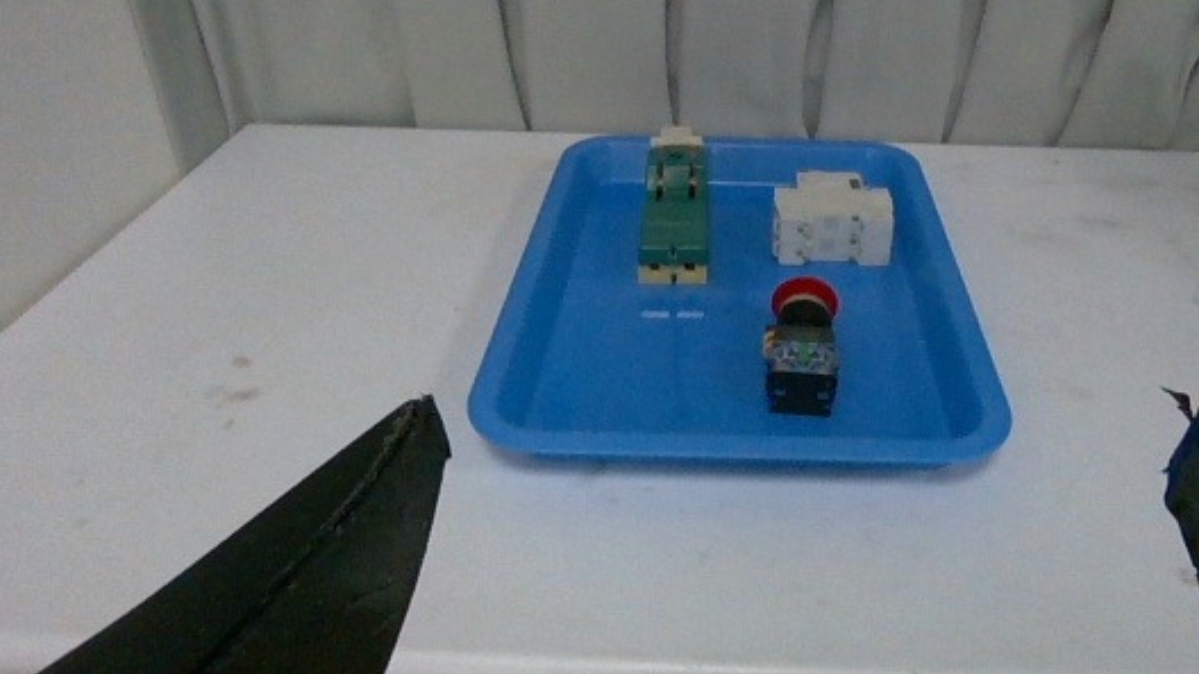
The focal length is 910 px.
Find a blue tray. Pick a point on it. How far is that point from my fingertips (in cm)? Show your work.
Where the fingertips would meet: pixel (796, 408), depth ≈ 10.2 cm
Blue tray: pixel (618, 368), depth ≈ 50.5 cm
Forward = object depth − fingertip depth = 50.5 − 10.2 = 40.3 cm
Right of the fingertips ≈ -6.3 cm
Down from the fingertips ≈ 6.3 cm
Total distance = √(forward² + right² + down²) = √(40.3² + (-6.3)² + 6.3²) = 41.3 cm
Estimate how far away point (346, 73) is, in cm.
73.7
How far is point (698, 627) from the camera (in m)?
0.37
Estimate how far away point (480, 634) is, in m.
0.36
